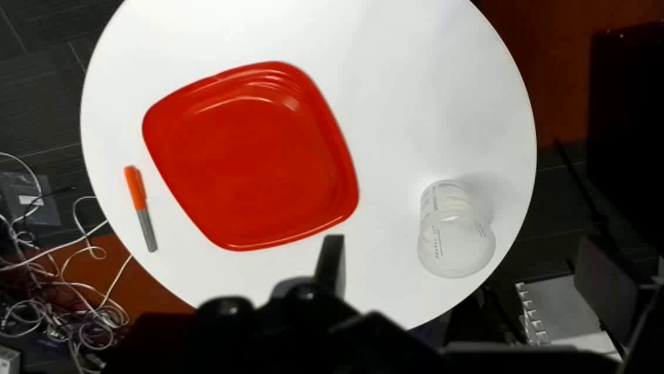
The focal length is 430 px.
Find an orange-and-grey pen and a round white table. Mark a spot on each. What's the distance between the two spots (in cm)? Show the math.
Orange-and-grey pen: pixel (141, 207), depth: about 62.0 cm
Round white table: pixel (410, 94), depth: about 54.4 cm
Gap in the image plane: about 40.7 cm
Depth gap = 62.0 - 54.4 = 7.6 cm
Distance = sqrt(gap in the image plane^2 + depth gap^2) = sqrt(40.7^2 + 7.6^2) = 41.4 cm
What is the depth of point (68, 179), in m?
1.369
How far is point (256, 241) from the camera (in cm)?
64.1
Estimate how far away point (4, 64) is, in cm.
120.8
